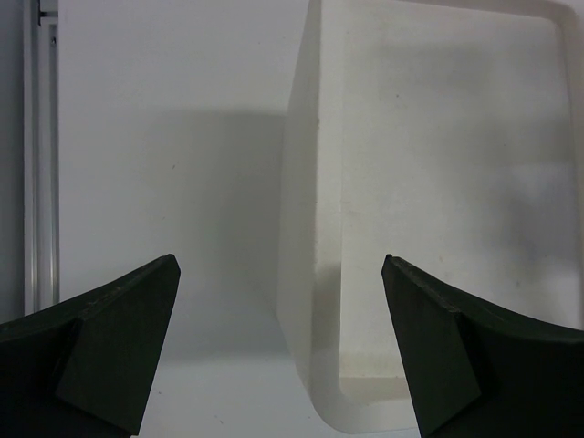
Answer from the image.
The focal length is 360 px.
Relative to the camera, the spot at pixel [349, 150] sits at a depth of 0.215 metres.
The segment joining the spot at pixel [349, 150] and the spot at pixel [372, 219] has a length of 0.044 metres.
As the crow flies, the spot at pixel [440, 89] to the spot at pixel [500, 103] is 0.042 metres.
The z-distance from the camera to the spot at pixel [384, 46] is 0.226 metres.
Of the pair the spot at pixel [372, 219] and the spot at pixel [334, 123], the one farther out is the spot at pixel [372, 219].
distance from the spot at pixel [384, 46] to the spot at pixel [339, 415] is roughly 0.213 metres
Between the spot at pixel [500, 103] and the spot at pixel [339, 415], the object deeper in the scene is the spot at pixel [500, 103].
